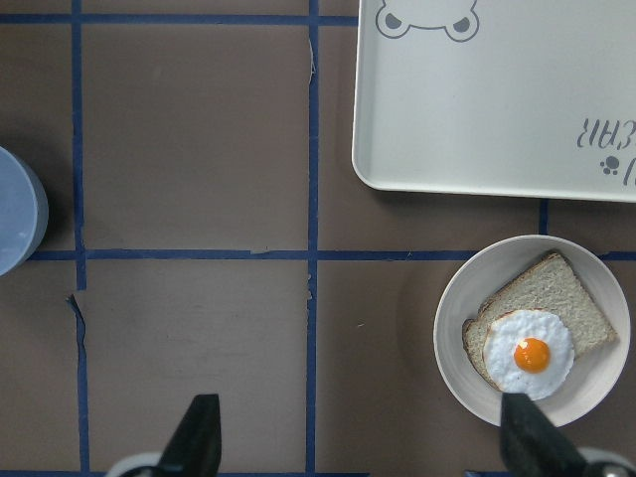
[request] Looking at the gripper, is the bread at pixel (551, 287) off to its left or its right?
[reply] right
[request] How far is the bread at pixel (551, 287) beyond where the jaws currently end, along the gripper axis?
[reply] roughly 302 mm
